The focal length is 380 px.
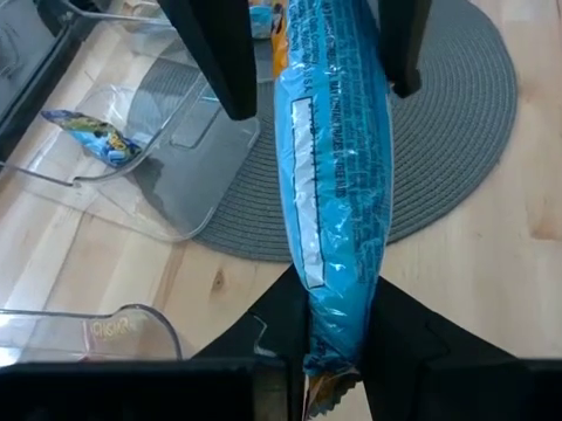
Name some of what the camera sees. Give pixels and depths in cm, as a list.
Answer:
- light blue granola bar (333, 176): 8.5 cm

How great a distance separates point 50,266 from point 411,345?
34.5 centimetres

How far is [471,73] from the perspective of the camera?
34.0cm

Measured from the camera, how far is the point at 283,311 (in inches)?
2.93

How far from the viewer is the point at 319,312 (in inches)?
3.11

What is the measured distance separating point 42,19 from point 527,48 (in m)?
0.552

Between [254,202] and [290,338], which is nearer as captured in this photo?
[290,338]

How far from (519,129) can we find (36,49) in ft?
1.754

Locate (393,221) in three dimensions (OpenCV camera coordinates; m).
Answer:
(0.084, 0.008, 0.278)

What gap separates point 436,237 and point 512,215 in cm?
5.6

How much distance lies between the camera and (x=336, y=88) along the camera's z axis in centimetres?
9.0

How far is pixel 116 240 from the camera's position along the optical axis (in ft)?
1.071

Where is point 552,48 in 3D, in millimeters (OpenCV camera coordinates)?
(249, -149, 337)

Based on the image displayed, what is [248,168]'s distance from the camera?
334 millimetres

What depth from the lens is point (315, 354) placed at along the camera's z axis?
3.12 inches

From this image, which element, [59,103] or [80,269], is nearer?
[80,269]

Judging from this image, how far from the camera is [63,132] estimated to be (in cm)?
41.5
